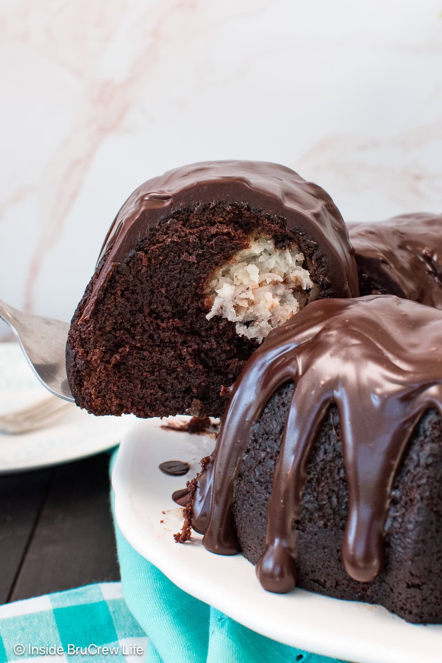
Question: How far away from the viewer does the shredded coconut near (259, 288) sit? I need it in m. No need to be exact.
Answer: Approx. 0.29 metres

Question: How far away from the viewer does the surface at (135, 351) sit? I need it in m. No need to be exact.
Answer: Approx. 0.29 metres

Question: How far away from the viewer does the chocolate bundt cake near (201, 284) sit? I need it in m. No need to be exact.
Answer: Approx. 0.29 metres

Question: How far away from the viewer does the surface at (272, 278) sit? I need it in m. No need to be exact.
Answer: Approx. 0.28 metres

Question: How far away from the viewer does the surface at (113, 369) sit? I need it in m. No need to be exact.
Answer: Approx. 0.29 metres

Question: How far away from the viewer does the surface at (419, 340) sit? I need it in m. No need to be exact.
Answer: Approx. 0.24 metres

